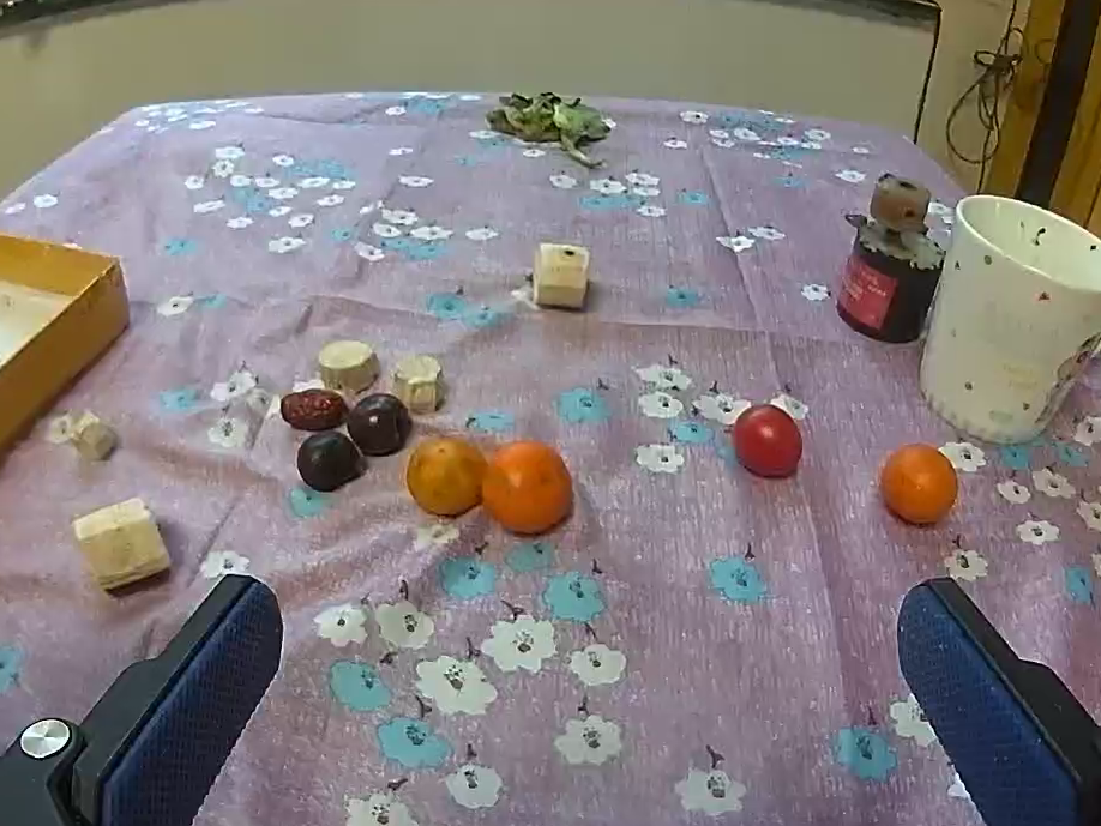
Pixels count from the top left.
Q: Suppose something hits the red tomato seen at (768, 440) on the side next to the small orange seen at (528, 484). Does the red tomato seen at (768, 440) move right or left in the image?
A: Right.
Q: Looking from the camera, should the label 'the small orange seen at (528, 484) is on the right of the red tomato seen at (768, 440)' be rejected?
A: Yes.
